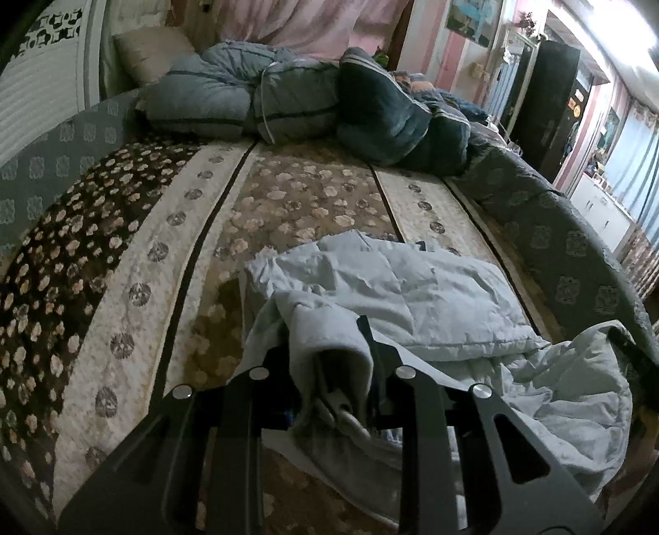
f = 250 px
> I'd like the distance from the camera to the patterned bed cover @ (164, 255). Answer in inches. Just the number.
16.4
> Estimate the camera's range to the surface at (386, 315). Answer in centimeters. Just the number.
28.2
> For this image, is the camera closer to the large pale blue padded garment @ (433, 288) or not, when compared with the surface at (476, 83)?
yes
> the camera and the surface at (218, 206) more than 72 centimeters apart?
no
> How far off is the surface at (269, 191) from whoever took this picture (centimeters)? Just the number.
61.1
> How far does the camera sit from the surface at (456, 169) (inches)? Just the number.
33.8
